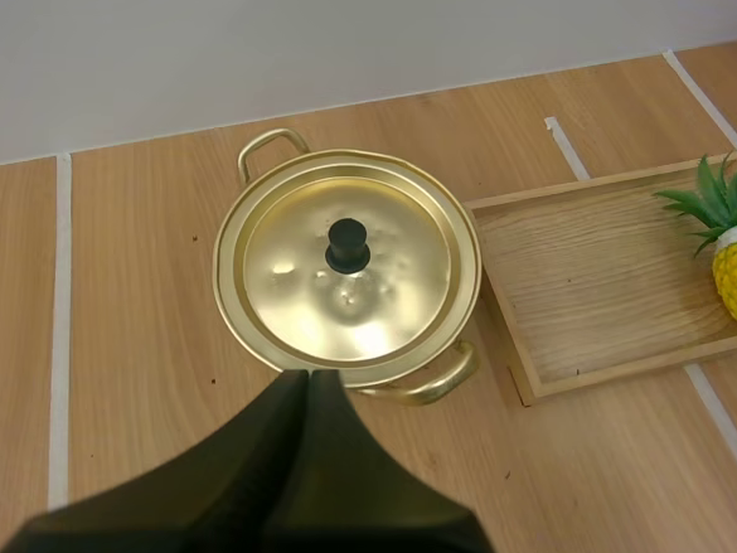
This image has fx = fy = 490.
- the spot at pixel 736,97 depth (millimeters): 488
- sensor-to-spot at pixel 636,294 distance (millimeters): 379
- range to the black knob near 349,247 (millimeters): 288
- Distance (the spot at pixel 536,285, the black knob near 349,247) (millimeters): 169
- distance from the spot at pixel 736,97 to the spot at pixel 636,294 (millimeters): 274
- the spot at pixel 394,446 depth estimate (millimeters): 332
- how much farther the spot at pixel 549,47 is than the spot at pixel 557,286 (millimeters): 88
